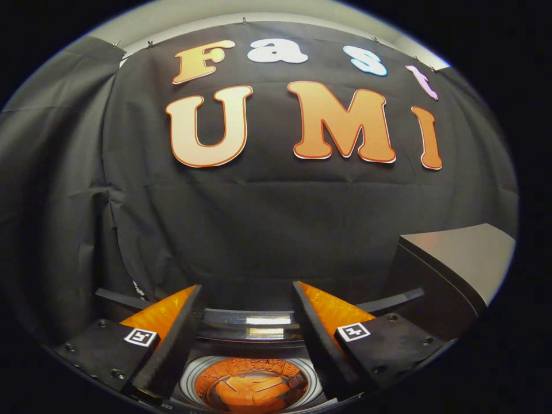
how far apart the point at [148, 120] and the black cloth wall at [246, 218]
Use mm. 608
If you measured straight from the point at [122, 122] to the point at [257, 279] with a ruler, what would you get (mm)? 938
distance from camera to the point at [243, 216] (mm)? 606
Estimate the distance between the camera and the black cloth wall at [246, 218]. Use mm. 607
